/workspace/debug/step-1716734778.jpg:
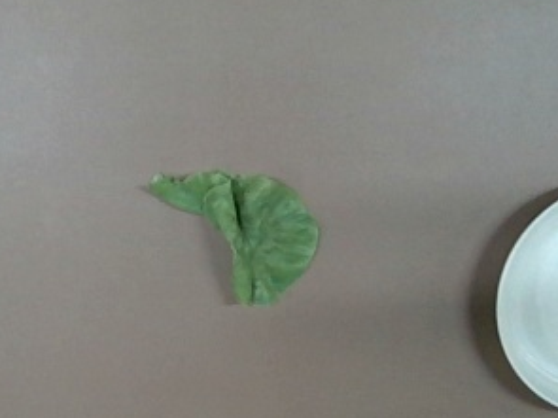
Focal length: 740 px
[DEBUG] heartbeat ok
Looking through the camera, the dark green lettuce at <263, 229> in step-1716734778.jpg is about 61.2 cm away.
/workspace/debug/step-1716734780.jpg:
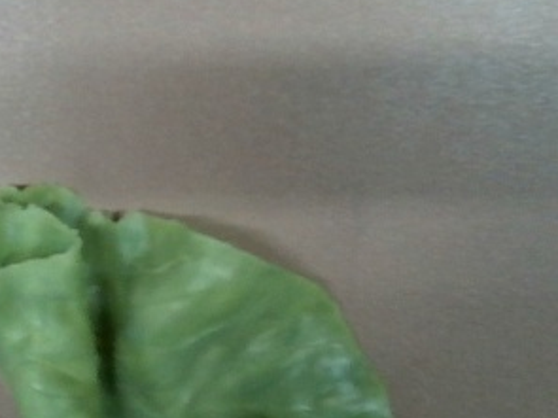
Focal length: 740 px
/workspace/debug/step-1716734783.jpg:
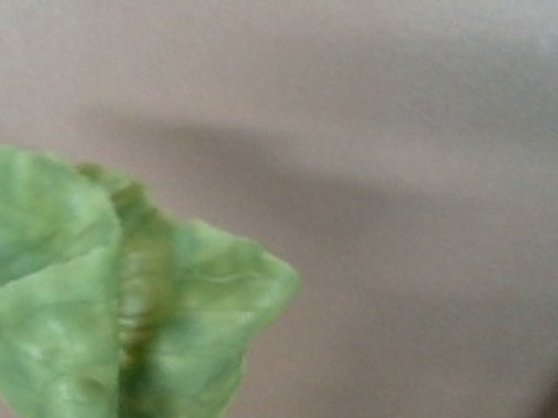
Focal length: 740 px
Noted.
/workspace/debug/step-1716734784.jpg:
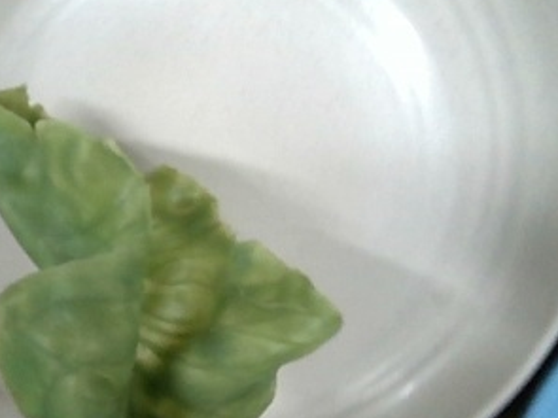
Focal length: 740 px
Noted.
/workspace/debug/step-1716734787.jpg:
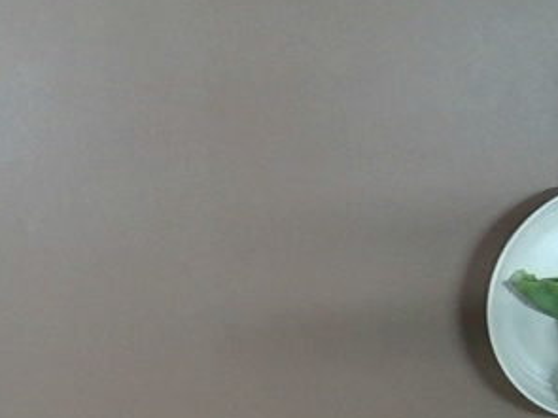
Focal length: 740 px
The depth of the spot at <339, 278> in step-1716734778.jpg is 63.0 cm.
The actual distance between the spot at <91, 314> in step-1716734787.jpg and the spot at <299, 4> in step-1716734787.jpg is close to 30.1 cm.
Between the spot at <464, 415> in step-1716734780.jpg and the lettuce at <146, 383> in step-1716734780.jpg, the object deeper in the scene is the spot at <464, 415> in step-1716734780.jpg.
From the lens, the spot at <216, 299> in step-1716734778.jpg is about 61.7 cm away.
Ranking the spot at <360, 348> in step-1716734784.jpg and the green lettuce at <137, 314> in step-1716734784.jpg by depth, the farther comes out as the spot at <360, 348> in step-1716734784.jpg.
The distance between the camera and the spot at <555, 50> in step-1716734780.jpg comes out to 16.8 cm.
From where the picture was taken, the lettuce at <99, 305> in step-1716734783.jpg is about 13.8 cm away.
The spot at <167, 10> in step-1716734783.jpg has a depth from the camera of 26.5 cm.
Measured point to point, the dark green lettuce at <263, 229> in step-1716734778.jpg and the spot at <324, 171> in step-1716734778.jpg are 6.9 cm apart.
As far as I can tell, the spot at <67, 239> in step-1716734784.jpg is 14.1 cm from the camera.
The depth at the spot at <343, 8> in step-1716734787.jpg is 60.4 cm.
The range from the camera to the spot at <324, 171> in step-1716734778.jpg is 62.0 cm.
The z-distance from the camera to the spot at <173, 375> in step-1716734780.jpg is 15.6 cm.
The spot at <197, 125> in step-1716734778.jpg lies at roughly 60.3 cm from the camera.
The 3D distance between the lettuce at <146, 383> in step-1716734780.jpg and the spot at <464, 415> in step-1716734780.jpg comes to 7.8 cm.
